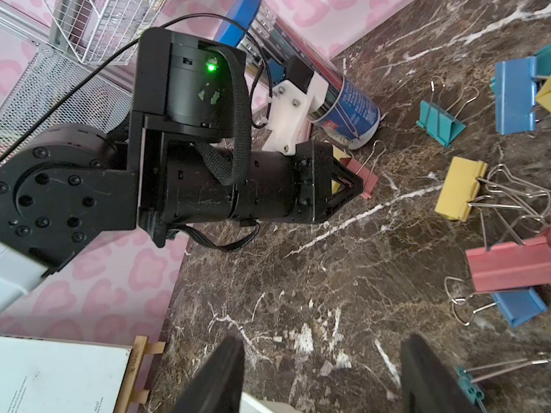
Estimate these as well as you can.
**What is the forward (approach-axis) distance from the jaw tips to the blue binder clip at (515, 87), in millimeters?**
Around 173 millimeters to go.

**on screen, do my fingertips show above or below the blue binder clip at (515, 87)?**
In the photo, the fingertips are below the blue binder clip at (515, 87).

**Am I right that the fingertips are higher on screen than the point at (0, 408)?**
Yes.

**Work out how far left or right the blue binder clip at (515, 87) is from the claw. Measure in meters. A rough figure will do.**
Approximately 0.15 meters right.

